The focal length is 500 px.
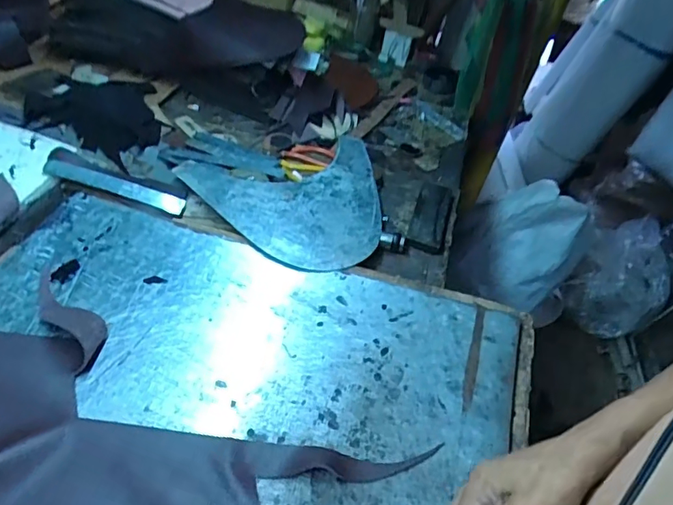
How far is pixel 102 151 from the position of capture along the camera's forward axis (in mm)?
787

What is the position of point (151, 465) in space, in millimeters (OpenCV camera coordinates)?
(-174, 200, 472)

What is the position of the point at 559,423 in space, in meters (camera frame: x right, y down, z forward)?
(0.705, 0.542, 1.587)

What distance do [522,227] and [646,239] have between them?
0.679 metres

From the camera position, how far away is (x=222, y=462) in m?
0.479

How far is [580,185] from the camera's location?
200.7cm

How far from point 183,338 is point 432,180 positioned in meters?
0.496

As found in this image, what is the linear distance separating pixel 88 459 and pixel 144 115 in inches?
22.45

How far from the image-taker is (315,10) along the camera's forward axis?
3.709 feet

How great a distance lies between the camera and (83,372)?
0.529 m

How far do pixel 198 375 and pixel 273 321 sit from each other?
0.105 m

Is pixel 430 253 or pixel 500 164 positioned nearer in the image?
pixel 430 253

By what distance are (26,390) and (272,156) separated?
0.484m

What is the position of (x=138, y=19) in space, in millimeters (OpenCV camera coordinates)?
(-352, -416, 894)

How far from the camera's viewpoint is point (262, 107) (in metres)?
0.932

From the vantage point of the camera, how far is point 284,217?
2.329 feet

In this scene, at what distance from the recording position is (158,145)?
82.6 cm

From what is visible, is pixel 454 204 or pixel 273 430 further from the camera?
pixel 454 204

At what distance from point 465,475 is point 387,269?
0.286 metres

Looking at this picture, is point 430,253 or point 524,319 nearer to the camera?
point 524,319

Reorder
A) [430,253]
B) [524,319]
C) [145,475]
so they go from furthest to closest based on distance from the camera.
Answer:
[430,253] > [524,319] > [145,475]

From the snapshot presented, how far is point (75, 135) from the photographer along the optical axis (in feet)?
2.647

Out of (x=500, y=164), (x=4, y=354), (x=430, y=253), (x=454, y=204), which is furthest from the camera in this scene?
(x=500, y=164)
